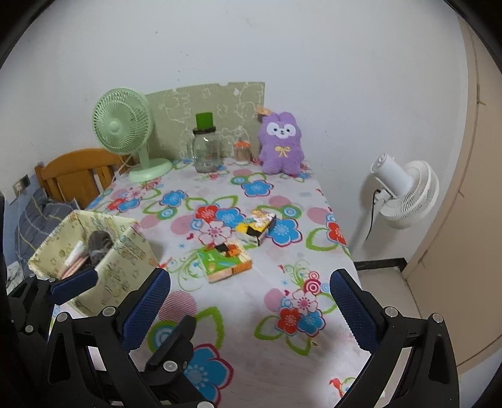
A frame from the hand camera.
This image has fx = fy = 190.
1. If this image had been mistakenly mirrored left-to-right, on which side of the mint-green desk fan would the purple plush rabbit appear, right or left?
left
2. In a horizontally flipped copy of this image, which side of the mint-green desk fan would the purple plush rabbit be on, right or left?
left
